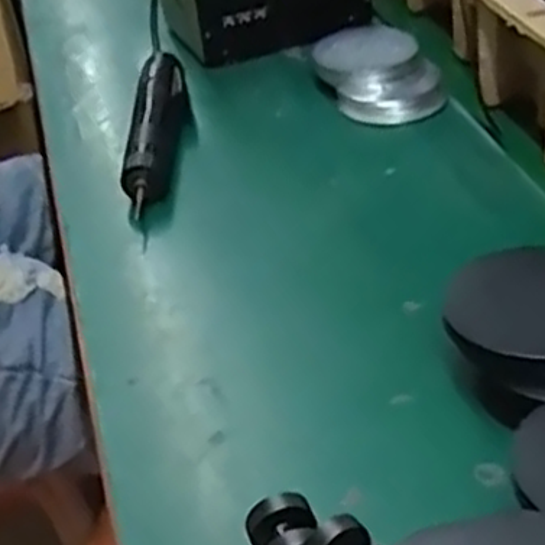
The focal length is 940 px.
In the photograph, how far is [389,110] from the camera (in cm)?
81.3

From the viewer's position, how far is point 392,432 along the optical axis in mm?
517

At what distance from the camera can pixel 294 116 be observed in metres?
0.83

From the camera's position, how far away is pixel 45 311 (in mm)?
849

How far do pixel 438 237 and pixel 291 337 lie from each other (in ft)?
0.47

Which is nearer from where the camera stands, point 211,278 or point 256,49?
point 211,278

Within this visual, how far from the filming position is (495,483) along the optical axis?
480 mm

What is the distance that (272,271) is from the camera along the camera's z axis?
0.64 metres

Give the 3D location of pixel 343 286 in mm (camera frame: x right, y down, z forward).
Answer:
(47, 10, 622)

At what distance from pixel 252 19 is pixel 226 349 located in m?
0.43

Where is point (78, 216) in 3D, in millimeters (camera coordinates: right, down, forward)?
(-153, -44, 757)

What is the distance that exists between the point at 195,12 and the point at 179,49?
39 mm

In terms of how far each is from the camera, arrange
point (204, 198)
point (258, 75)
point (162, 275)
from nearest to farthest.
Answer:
point (162, 275) < point (204, 198) < point (258, 75)

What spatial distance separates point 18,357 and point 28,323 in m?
0.03

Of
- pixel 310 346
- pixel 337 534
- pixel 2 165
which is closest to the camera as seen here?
pixel 337 534

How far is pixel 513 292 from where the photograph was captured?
1.688ft

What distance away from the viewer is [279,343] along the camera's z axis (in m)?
0.57

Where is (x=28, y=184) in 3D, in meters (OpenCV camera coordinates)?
(-0.275, -0.099, 1.088)

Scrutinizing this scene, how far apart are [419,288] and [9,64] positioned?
66.3 cm

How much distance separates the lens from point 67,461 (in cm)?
88.2

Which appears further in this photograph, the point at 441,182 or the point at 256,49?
the point at 256,49

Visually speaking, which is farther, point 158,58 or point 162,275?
point 158,58

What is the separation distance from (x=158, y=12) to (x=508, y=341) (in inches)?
22.28
